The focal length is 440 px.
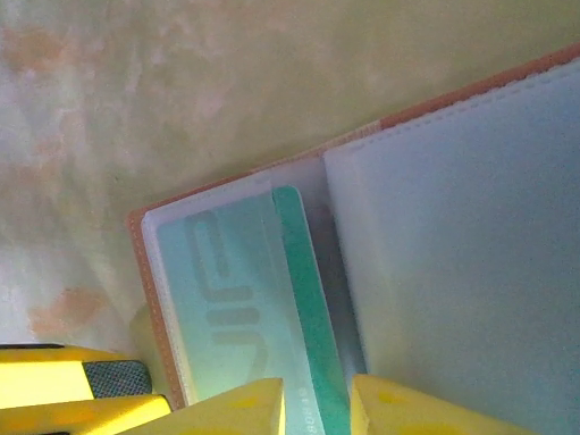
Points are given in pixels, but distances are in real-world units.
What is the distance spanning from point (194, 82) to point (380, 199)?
7.3 cm

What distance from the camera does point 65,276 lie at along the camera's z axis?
206 mm

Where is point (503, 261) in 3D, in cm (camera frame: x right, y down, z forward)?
(3.7, 0.8, 7.4)

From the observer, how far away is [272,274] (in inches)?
4.08

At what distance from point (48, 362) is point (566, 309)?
6.38 inches

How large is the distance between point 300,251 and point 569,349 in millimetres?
54

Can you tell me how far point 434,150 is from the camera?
0.080m

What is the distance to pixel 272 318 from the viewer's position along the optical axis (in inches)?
4.13

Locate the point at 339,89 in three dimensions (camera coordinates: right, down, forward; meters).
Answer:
(0.011, -0.029, 0.101)

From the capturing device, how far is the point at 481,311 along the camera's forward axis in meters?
0.077

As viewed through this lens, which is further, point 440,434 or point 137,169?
point 137,169

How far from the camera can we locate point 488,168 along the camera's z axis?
0.074 m

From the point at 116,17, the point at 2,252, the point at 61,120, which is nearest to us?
the point at 116,17

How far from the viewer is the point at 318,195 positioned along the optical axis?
0.323 ft

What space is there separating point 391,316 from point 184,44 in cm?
9.8

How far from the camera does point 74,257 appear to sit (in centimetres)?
19.7

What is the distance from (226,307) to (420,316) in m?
0.052

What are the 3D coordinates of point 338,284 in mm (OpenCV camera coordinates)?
(11, 15, 96)

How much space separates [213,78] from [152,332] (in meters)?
0.095

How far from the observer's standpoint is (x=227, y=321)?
0.379ft

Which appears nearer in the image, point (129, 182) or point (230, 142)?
point (230, 142)

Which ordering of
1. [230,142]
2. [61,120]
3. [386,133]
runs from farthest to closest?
1. [61,120]
2. [230,142]
3. [386,133]

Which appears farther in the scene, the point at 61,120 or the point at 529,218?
the point at 61,120
